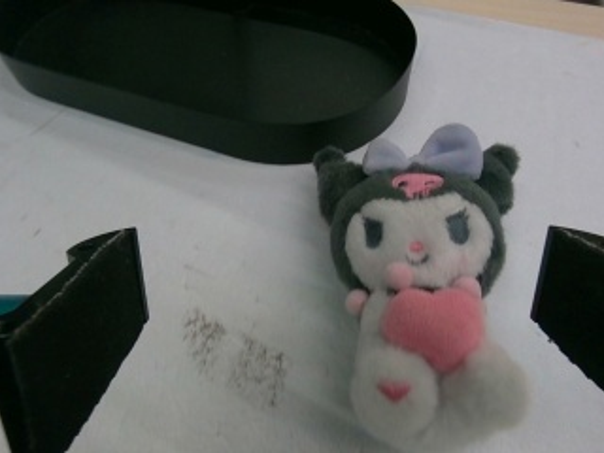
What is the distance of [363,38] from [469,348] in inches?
9.57

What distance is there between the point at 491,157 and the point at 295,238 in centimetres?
9.6

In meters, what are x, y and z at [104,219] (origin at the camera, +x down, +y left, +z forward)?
(-0.003, 0.102, 0.211)

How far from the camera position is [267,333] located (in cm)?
17.4

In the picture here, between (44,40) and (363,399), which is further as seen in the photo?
(44,40)

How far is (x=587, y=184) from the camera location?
0.703 feet

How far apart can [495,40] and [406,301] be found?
24.7cm

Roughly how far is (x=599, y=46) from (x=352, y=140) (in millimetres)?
200

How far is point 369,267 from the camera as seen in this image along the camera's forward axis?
14.4cm

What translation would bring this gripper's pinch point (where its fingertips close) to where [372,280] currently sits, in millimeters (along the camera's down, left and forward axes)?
(12, -18, 32)

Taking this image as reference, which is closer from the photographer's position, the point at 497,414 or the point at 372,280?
the point at 497,414

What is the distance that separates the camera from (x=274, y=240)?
0.200 m

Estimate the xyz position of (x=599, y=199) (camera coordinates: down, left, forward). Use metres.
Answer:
(-0.014, -0.150, 0.208)

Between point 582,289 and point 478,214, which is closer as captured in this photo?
point 582,289

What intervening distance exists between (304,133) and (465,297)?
0.119 meters

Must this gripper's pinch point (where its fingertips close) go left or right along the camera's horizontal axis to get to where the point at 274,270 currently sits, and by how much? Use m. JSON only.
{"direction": "left", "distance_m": 0.019}

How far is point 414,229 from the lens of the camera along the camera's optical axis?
0.141 metres

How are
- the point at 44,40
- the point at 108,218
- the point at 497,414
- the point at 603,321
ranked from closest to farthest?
the point at 603,321, the point at 497,414, the point at 108,218, the point at 44,40

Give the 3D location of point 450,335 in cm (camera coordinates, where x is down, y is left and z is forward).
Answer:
(3.1, -4.2, 11.7)

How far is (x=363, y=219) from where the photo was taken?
151mm

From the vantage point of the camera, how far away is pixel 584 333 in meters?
0.079

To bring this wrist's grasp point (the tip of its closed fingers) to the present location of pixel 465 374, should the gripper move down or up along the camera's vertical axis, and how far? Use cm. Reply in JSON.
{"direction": "down", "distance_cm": 3.4}

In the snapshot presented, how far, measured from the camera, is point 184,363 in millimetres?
168

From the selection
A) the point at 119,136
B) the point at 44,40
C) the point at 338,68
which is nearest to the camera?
the point at 119,136

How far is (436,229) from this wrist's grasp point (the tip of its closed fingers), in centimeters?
4.7

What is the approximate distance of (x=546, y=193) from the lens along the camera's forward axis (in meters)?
0.212

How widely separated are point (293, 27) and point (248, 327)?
0.231 m
